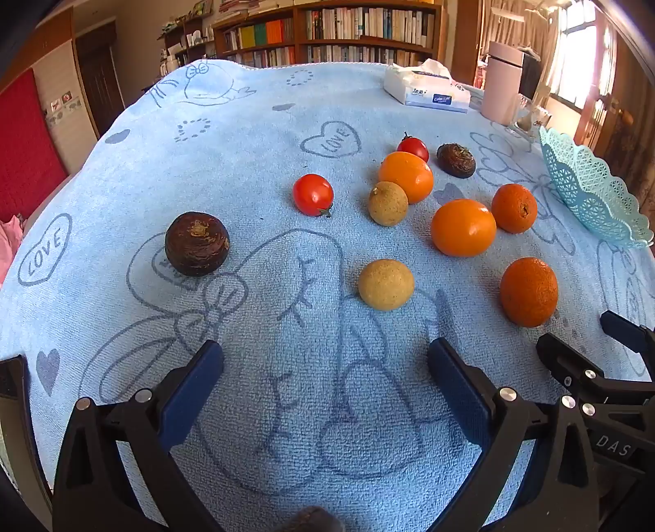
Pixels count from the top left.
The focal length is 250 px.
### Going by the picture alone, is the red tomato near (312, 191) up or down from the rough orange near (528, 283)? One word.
up

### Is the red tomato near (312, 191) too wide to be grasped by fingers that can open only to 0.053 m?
no

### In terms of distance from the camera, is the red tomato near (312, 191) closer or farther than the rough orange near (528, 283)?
farther

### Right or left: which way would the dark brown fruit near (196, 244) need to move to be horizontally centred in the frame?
right

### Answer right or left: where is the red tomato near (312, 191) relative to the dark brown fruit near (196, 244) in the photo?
right

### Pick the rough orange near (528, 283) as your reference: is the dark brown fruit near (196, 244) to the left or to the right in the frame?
left

